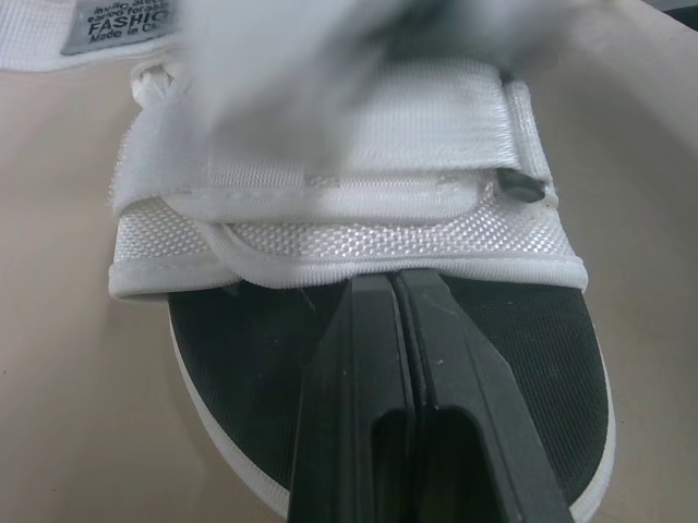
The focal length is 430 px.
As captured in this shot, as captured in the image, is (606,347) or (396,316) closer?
(396,316)

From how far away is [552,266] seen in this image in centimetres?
10.1

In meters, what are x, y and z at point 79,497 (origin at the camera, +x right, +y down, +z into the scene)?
(-0.057, 0.050, 0.089)

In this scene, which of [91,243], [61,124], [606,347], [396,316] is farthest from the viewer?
[61,124]

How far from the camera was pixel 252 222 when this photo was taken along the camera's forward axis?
9.4 cm

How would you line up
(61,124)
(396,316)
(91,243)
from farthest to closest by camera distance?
(61,124)
(91,243)
(396,316)

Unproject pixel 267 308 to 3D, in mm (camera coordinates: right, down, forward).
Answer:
(-20, 12, 103)

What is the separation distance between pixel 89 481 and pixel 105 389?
0.021 metres

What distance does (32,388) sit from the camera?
0.106 m

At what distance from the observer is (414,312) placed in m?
0.073

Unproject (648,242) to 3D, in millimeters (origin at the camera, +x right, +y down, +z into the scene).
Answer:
(81, -4, 117)

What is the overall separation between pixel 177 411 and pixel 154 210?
49 millimetres

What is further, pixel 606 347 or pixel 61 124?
pixel 61 124

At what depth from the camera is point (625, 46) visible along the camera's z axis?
0.616ft

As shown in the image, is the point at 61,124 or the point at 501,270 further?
the point at 61,124

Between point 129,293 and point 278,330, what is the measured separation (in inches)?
1.54

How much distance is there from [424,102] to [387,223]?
2.9 centimetres

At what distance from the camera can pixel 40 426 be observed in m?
0.100

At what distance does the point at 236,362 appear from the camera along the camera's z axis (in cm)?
9.8

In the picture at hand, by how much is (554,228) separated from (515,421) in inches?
2.47

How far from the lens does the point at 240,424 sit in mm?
91

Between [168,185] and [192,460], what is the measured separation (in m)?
0.062

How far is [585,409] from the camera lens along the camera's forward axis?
9.2 centimetres
